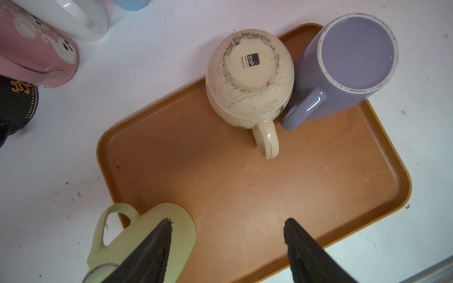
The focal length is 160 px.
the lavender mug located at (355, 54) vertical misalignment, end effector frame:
up 3.5 in
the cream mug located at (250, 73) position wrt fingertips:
right 0.8 in, up 2.8 in and forward 3.8 in
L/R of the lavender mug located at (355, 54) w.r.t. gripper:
right
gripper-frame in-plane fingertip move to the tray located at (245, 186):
right 1.0 in and down 2.8 in
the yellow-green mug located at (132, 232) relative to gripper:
left 3.8 in, down 2.6 in and forward 1.7 in
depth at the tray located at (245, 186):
8.9 in
